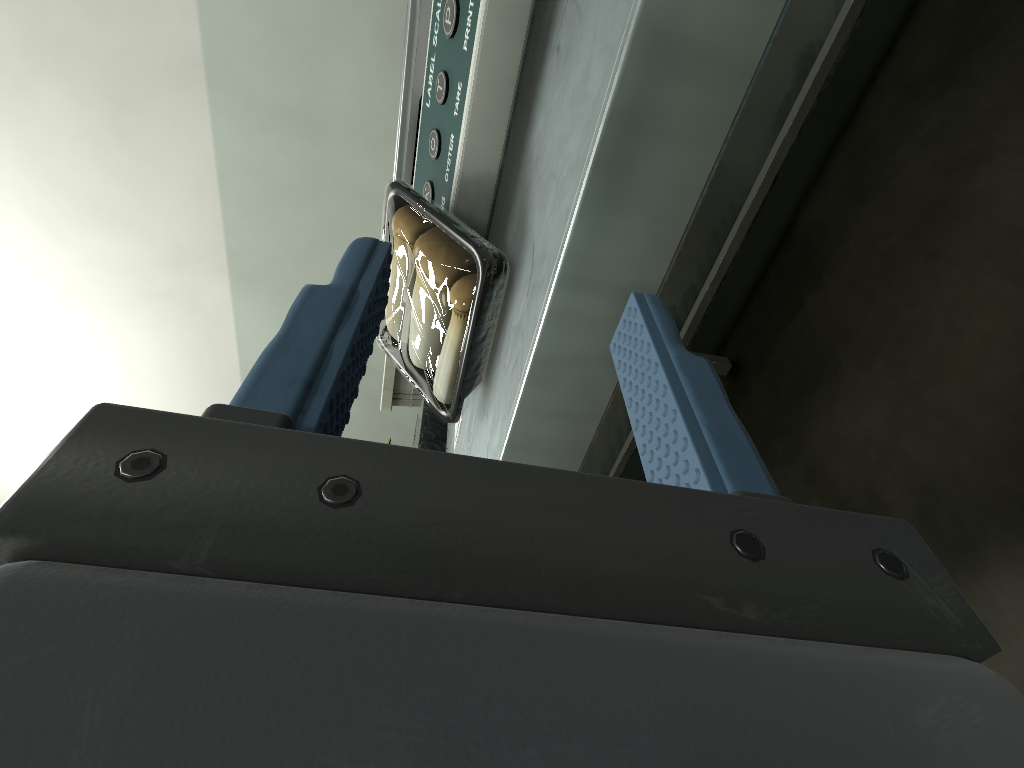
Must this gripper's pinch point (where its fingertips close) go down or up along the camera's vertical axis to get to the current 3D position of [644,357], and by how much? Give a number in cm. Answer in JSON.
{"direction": "down", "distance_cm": 1.8}

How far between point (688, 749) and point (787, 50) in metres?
1.375

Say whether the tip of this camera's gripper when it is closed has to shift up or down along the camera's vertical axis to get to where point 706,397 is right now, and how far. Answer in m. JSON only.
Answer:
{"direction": "down", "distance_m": 0.028}

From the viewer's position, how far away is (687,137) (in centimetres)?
17.1

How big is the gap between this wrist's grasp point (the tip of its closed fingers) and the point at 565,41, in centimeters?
18.5

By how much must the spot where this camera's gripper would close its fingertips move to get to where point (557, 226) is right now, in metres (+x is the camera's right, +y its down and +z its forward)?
(0.020, -0.041, 0.070)

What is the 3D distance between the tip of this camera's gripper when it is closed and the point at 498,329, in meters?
0.202

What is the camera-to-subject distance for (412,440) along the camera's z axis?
171.9 centimetres

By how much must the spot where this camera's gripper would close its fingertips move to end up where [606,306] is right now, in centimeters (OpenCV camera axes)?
(3.9, -0.6, 5.9)

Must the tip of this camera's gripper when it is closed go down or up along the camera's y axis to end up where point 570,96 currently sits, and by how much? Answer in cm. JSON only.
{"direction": "up", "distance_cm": 10.2}

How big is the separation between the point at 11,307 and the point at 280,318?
0.669m

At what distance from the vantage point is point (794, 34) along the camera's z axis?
106.2cm

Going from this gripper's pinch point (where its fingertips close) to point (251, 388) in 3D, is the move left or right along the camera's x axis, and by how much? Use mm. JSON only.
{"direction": "left", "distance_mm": 42}

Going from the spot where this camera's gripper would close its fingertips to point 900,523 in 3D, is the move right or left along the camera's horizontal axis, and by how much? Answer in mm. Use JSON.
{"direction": "right", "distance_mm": 58}

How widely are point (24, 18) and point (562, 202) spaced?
4.439ft

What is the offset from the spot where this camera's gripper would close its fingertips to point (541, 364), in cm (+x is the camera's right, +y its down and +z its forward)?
(1.4, 1.6, 7.5)

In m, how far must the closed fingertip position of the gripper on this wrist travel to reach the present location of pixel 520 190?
0.217

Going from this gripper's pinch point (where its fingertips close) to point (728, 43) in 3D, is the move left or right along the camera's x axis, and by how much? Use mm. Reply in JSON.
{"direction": "right", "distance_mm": 65}

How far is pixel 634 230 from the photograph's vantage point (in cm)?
19.0

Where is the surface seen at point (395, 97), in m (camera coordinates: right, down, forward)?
(-0.244, -0.599, 1.096)
